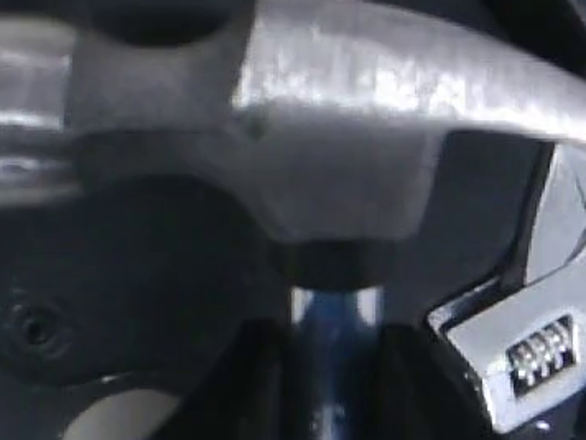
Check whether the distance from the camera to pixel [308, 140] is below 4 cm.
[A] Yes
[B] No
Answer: B
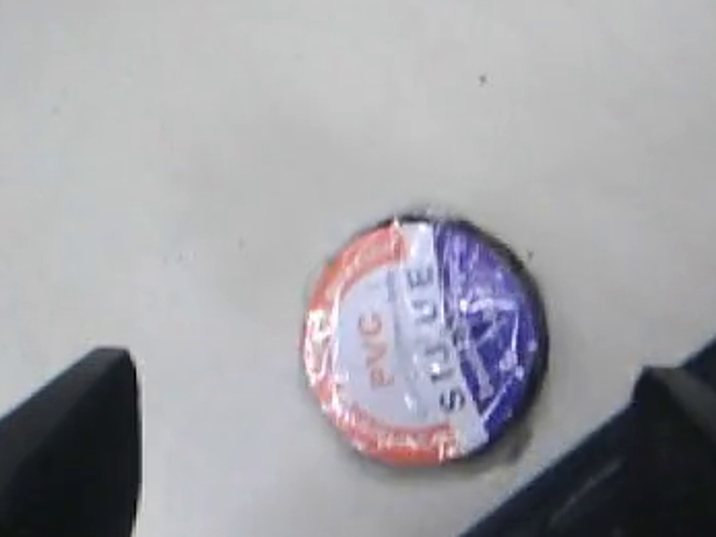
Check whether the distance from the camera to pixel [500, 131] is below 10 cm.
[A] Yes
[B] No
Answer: B
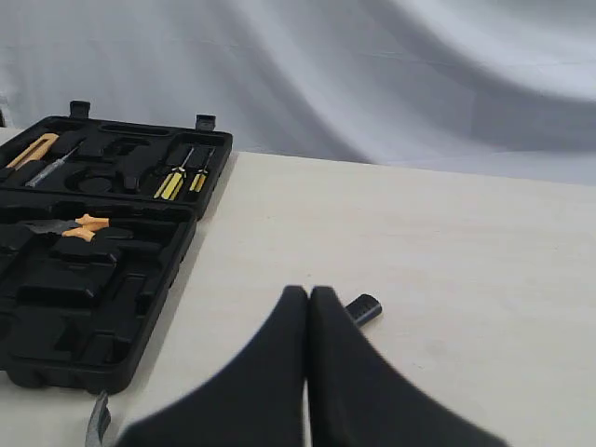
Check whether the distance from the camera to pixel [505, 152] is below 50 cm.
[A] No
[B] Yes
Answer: A
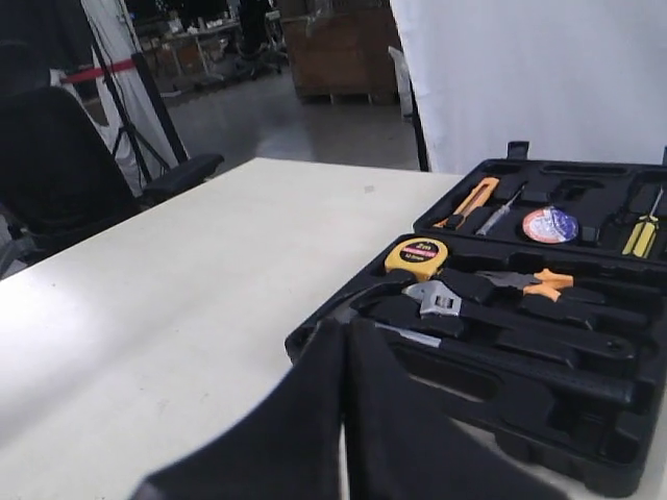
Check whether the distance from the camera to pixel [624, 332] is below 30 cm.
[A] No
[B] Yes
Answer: A
